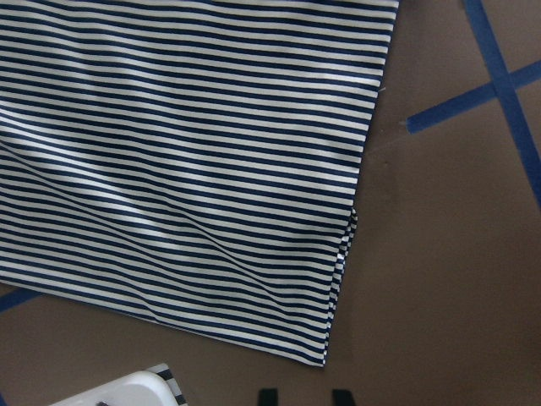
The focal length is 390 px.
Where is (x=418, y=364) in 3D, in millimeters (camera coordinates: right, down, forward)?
(105, 117, 280)

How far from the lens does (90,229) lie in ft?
0.939

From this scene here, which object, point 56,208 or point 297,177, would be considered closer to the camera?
point 297,177

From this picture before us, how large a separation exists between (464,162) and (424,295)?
9.5 centimetres

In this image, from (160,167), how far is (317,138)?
10.9 centimetres

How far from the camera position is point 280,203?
0.263m

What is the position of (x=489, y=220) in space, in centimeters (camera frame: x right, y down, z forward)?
(14.7, 1.3, 26.3)

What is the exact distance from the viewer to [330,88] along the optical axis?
256mm

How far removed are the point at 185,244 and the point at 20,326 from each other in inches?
6.08

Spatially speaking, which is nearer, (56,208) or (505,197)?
(505,197)

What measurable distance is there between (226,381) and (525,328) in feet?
0.713

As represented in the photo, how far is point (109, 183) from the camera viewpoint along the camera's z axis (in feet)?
0.907

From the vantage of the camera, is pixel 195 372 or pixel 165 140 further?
pixel 195 372

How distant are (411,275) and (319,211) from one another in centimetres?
8.0

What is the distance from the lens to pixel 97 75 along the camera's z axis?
26.6 cm

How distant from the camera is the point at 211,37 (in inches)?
10.25

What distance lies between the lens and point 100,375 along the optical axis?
0.305m

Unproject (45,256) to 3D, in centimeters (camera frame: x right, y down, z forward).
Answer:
(-16.9, 4.1, 29.1)

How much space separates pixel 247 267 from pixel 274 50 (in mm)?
148

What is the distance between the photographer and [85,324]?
0.301m

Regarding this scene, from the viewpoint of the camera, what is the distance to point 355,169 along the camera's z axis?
0.855ft
